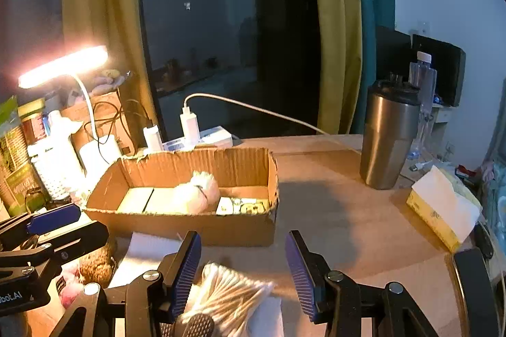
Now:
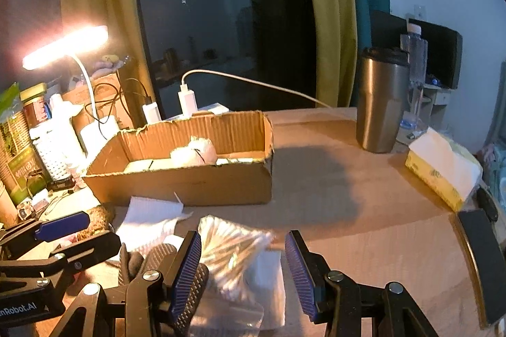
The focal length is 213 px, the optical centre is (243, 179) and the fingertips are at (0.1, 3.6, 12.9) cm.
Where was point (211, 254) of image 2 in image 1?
[216, 304]
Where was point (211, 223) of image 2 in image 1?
[215, 271]
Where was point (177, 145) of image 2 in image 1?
[179, 177]
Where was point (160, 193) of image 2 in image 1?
[162, 232]
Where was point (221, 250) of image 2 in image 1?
[225, 300]
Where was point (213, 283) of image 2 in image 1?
[218, 333]
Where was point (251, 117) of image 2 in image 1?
[256, 153]
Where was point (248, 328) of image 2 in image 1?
out of view
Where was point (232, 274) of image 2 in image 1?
[236, 323]
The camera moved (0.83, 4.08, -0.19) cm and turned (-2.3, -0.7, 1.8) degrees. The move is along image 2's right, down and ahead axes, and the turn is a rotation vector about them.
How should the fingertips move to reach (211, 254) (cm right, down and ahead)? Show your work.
Same point in image 1: (216, 304)
Lens distortion: too large to triangulate
Estimated depth ~ 16.8 cm
Right of the camera ~ -2.6 cm
Down from the camera ~ 6.2 cm
Offset = (right, down, depth) - fingertips = (-2.6, 6.2, 16.8) - (0.1, 3.6, 12.9) = (-2.7, 2.6, 3.9) cm
Between the fingers? no
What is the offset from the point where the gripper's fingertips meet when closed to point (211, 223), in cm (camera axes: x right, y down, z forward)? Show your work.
Same point in image 1: (215, 271)
Lens distortion: too large to triangulate
Estimated depth ~ 19.6 cm
Right of the camera = (x - centre x) * depth / focal length = (211 - 243) * 19.6 / 213 = -2.9 cm
Down from the camera = (y - centre y) * depth / focal length = (223 - 179) * 19.6 / 213 = 4.0 cm
Offset = (right, down, depth) - fingertips = (-2.9, 4.0, 19.6) - (0.1, 3.6, 12.9) = (-3.0, 0.4, 6.7) cm
Between the fingers? no
